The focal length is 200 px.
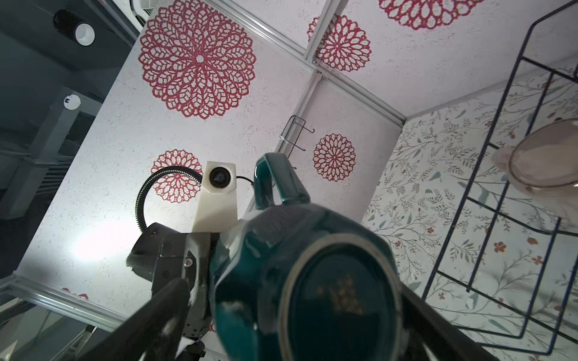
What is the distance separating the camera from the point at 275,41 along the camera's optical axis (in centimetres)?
71.3

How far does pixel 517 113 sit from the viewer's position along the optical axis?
1.287ft

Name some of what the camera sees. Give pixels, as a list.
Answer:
- pale pink mug (547, 168)

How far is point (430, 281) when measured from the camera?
1.219 feet

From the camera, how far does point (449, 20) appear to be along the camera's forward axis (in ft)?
1.379

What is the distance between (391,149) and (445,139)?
11.18 inches

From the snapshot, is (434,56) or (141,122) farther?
(141,122)

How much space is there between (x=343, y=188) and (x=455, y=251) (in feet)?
1.370

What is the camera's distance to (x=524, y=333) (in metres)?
0.263

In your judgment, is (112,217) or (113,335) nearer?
(113,335)

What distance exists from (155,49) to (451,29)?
0.829 metres

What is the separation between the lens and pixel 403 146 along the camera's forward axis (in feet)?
2.228

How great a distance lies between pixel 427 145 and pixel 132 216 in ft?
3.064

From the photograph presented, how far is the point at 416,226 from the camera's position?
491 millimetres

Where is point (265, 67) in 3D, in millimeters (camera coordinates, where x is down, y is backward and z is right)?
(-364, -725, -77)

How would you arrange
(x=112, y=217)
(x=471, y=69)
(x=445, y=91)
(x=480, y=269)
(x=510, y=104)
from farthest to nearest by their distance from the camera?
(x=112, y=217), (x=445, y=91), (x=471, y=69), (x=510, y=104), (x=480, y=269)

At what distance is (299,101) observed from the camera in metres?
0.728

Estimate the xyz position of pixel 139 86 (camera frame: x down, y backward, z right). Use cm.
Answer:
(-27.4, -65.9, -48.4)
